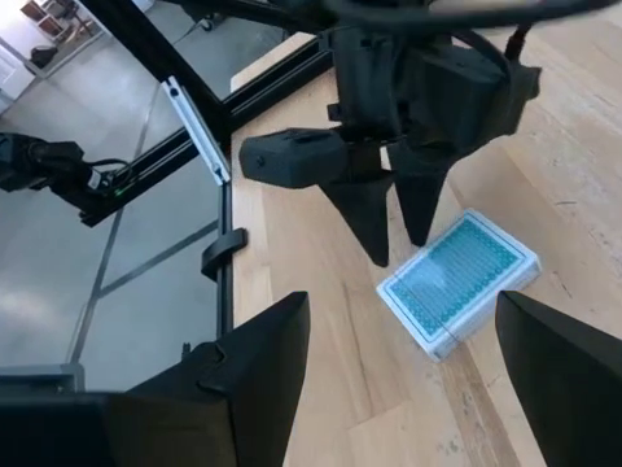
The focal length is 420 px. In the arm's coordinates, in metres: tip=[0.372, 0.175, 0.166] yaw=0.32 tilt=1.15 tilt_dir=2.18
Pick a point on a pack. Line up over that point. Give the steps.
Pack: at (456, 282)
Spot straight below the gripper: (547, 444)
Offset right in the image ≈ -0.027 m
Offset up in the image ≈ 0.097 m
Image right, in the arm's axes = (cos(yaw), sin(yaw)) = (cos(0.32), sin(0.32)) = (0.949, 0.315)
Image up, in the arm's axes = (-sin(yaw), cos(yaw)) = (-0.315, 0.949)
Move = offset right * image right + offset up * image up = -0.027 * (0.949, 0.315) + 0.097 * (-0.315, 0.949) = (-0.056, 0.084) m
Goal = tip + move = (0.372, 0.175) + (-0.056, 0.084) = (0.316, 0.259) m
Length of the move = sqrt((-0.056)^2 + 0.084^2) = 0.101 m
Lined up before the move (within 0.02 m)? 0.101 >= 0.02, so no
